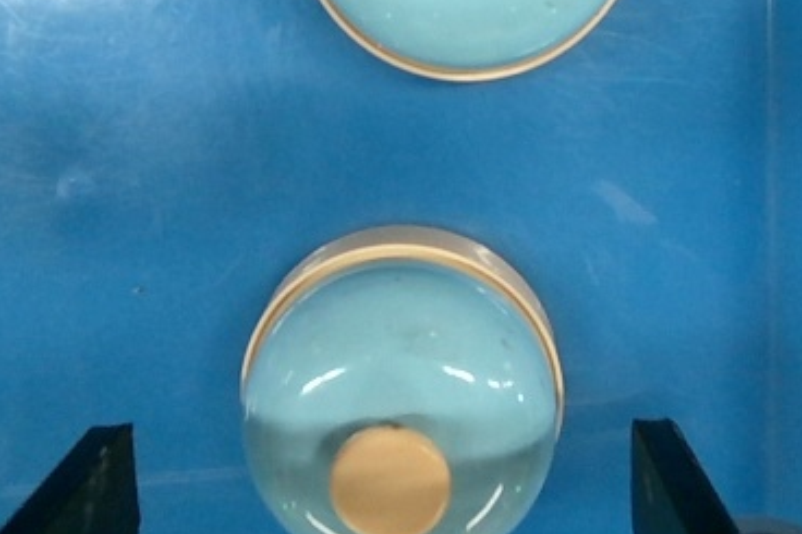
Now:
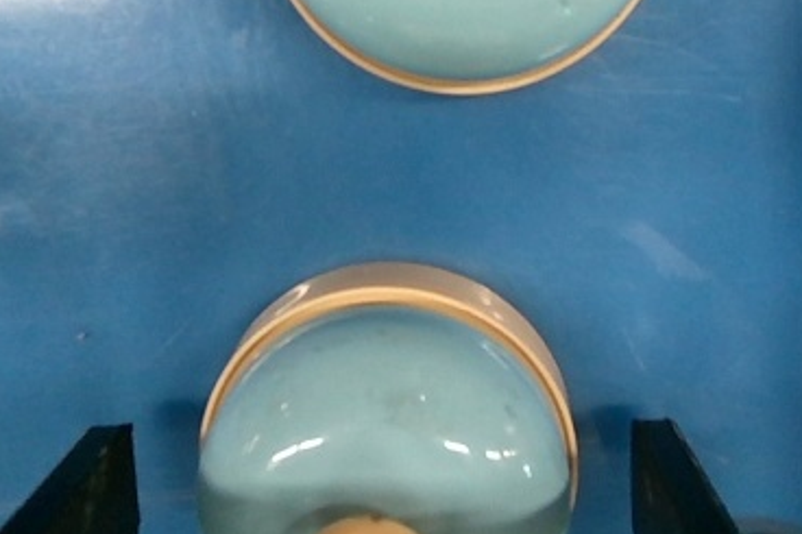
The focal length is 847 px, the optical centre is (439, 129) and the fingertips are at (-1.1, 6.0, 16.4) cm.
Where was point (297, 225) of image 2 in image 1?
[323, 193]
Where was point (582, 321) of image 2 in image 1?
[568, 275]
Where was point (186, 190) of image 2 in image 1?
[227, 164]
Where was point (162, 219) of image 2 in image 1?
[206, 189]
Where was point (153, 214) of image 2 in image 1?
[199, 185]
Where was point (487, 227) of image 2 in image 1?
[485, 195]
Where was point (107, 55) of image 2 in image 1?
[160, 48]
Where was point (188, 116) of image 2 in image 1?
[230, 100]
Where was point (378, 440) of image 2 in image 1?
[396, 367]
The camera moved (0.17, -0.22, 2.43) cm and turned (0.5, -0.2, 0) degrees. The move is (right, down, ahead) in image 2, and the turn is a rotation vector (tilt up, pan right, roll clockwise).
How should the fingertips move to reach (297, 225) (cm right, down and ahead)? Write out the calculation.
In image 1: (323, 193)
Lens distortion: small
Corrected for the turn = (323, 193) rotated by (-0.5, 0.2, 0) degrees = (326, 200)
Disparity in x = 326 − 297 = 29 px
Pixels from centre = 326 − 439 = -113 px
Depth = (focal length × move right − pixels from centre × move ahead) ÷ disparity = (847 × 0.17 − (-113) × 2.43) ÷ 29 = (143.99 − (-274.59)) ÷ 29 = 418.58 ÷ 29 = 14.4 cm
Right of the camera = (x − centre x) × depth ÷ focal length = (297 − 439) × 14.4 ÷ 847 = -2.4 cm
Down from the camera = (y − centre y) × depth ÷ focal length = (225 − 129) × 14.4 ÷ 847 = 1.6 cm
From the fingertips = (right, down, depth) − fingertips = (-2.4, 1.6, 14.4) − (-1.1, 6.0, 16.4) = (-1.3, -4.4, -2.0) cm
Between the fingers? no
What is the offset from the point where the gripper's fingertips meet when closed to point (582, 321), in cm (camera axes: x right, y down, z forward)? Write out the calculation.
In image 1: (568, 275)
Lens distortion: small
Corrected for the turn = (568, 275) rotated by (-0.5, 0.2, 0) degrees = (571, 283)
Disparity in y = 283 − 321 = -38 px
Pixels from centre = 283 − 129 = 154 px
Depth = (focal length × move down − pixels from centre × move ahead) ÷ disparity = (847 × (-0.22) − 154 × 2.43) ÷ (-38) = (-186.34 − 374.22) ÷ (-38) = -560.56 ÷ (-38) = 14.8 cm
Right of the camera = (x − centre x) × depth ÷ focal length = (582 − 439) × 14.8 ÷ 847 = 2.5 cm
Down from the camera = (y − centre y) × depth ÷ focal length = (321 − 129) × 14.8 ÷ 847 = 3.4 cm
From the fingertips = (right, down, depth) − fingertips = (2.5, 3.4, 14.8) − (-1.1, 6.0, 16.4) = (3.6, -2.6, -1.6) cm
Between the fingers? no
